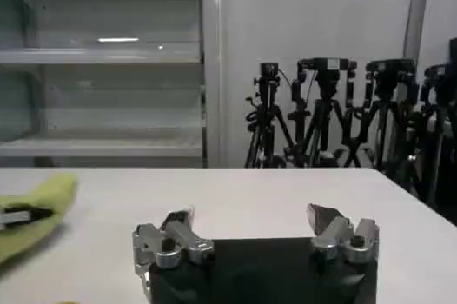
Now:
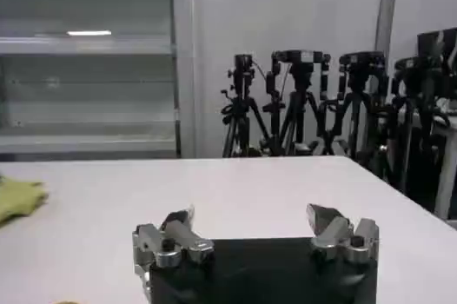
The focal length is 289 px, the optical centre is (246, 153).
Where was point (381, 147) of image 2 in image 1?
[409, 157]
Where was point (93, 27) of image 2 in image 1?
[125, 36]
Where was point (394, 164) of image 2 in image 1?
[422, 175]
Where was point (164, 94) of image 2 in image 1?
[191, 101]
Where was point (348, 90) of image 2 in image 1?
[375, 98]
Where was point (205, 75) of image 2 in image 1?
[230, 82]
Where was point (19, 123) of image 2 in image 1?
[55, 127]
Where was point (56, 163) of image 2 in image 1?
[91, 168]
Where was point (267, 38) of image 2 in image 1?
[292, 45]
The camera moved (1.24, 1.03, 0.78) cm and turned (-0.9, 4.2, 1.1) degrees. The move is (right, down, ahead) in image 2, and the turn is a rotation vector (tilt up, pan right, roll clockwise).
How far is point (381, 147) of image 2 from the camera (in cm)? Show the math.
In image 1: (409, 157)
Lens distortion: small
Without the rotation = (409, 157) rotated by (0.9, -4.2, -1.1) degrees = (382, 150)
Disparity in y = 150 − 147 = 3 px, too small to triangulate
Depth by eye ≈ 119.0 cm
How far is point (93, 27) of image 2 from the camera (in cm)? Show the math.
In image 1: (125, 36)
Lens distortion: small
Without the rotation = (125, 36) rotated by (0.9, -4.2, -1.1) degrees = (96, 29)
Disparity in x = 96 − 93 = 3 px, too small to triangulate
Depth by eye ≈ 138.3 cm
